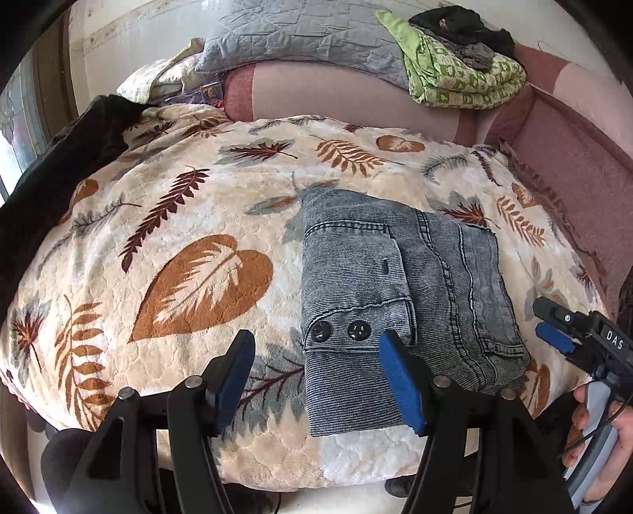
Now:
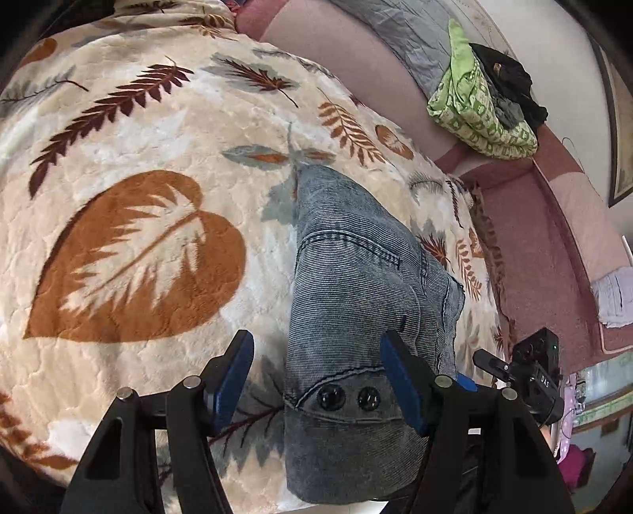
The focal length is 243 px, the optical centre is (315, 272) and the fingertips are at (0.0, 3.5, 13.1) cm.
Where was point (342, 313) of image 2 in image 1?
[325, 272]
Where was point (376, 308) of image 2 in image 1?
[355, 261]
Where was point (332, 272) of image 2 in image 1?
[316, 250]
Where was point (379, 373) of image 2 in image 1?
[367, 309]
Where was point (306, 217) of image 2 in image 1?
[304, 227]
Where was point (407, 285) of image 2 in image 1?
[390, 239]
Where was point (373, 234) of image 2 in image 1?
[350, 215]
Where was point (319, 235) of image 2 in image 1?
[307, 232]
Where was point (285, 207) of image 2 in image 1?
[299, 230]
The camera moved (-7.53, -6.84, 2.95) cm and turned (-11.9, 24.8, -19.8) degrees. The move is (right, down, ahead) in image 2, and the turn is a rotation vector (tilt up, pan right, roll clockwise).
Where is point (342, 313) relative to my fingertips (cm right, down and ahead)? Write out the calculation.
Same point in image 1: (325, 272)
Lens distortion: small
Corrected for the turn = (325, 272) rotated by (11.9, -24.8, 19.8) degrees = (224, 203)
Shift in x = 224 - 342 = -118 px
Pixels from centre = 224 - 315 = -91 px
Depth = (focal length × move right - pixels from centre × move ahead) / shift = (243 × (-7.53) - (-91) × 2.95) / (-118) = (-1829.79 - (-268.45)) / (-118) = -1561.34 / (-118) = 13.2 cm
Right of the camera = (x - centre x) × depth / focal length = (342 - 315) × 13.2 / 243 = 1.5 cm
Down from the camera = (y - centre y) × depth / focal length = (313 - 272) × 13.2 / 243 = 2.2 cm
Offset = (right, down, depth) - fingertips = (1.5, 2.2, 13.2) - (0.0, 3.5, 13.1) = (1.5, -1.3, 0.1) cm
Between the fingers? maybe
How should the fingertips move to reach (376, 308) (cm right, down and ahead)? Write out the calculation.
Same point in image 1: (355, 261)
Lens distortion: small
Corrected for the turn = (355, 261) rotated by (11.9, -24.8, 19.8) degrees = (260, 205)
Shift in x = 260 - 376 = -116 px
Pixels from centre = 260 - 315 = -55 px
Depth = (focal length × move right - pixels from centre × move ahead) / shift = (243 × (-7.53) - (-55) × 2.95) / (-116) = (-1829.79 - (-162.25)) / (-116) = -1667.54 / (-116) = 14.4 cm
Right of the camera = (x - centre x) × depth / focal length = (376 - 315) × 14.4 / 243 = 3.6 cm
Down from the camera = (y - centre y) × depth / focal length = (308 - 272) × 14.4 / 243 = 2.1 cm
Offset = (right, down, depth) - fingertips = (3.6, 2.1, 14.4) - (0.0, 3.5, 13.1) = (3.6, -1.4, 1.3) cm
Between the fingers? no
